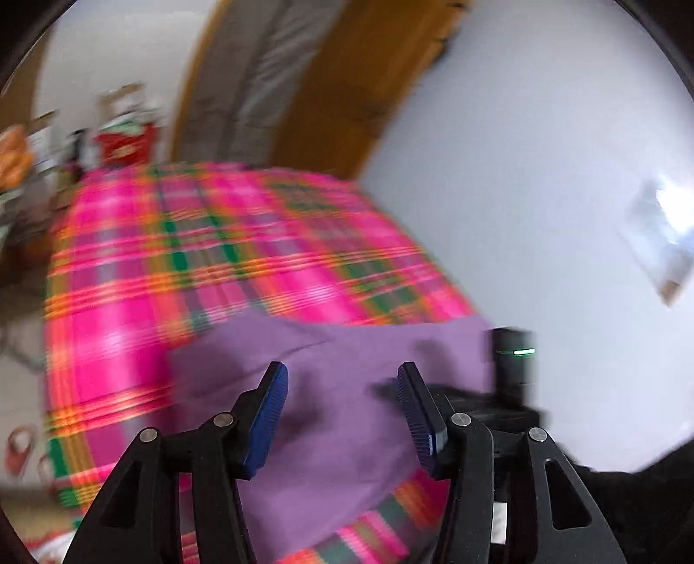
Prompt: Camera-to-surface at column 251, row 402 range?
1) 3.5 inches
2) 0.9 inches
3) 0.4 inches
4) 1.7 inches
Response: 1)

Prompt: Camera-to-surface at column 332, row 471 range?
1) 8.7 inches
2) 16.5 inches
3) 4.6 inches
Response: 1)

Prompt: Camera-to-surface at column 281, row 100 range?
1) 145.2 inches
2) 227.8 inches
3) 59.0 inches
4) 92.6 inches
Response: 3)

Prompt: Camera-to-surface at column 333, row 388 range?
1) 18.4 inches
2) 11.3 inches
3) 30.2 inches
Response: 2)

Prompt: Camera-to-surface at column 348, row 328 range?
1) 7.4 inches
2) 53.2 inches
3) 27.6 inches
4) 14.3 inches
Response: 4)

